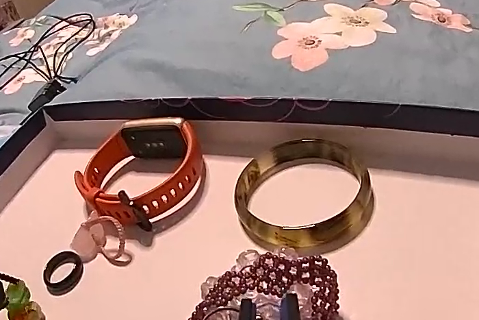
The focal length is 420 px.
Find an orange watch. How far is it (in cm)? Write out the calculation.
Pixel: (160, 137)
Edge pixels: (99, 214), (190, 127)
Size in the image = sqrt((190 - 99)^2 + (214 - 127)^2) = 126 px
Physical size ≈ 6.5 cm
Depth = focal length * physical size / size in the image = 420 * 6.5 / 126 = 21.7 cm
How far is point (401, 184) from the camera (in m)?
0.188
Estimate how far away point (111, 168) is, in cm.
23.5
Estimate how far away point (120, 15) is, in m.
0.845
